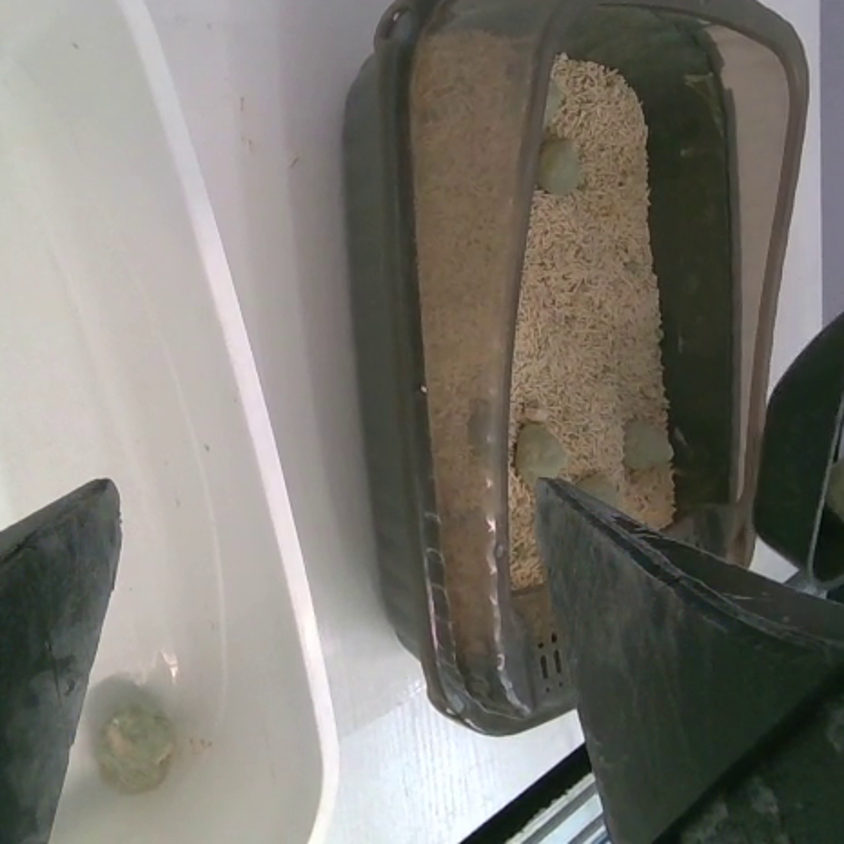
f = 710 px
**Question:** How much lateral travel brings the tool tip in line with the black slotted scoop? No need to be exact. Write numbers in words.
**Answer:** Right: one hundred sixty-nine millimetres.

**Question:** How much lateral travel brings the tool tip in line with the litter box near column 716, row 68? No need to be exact. Write numbers in words.
**Answer:** Right: two hundred fourteen millimetres.

**Question:** What's the along-axis gap between the gripper tips and the black slotted scoop? No need to be exact. Write numbers in words.
**Answer:** Sixty-seven millimetres.

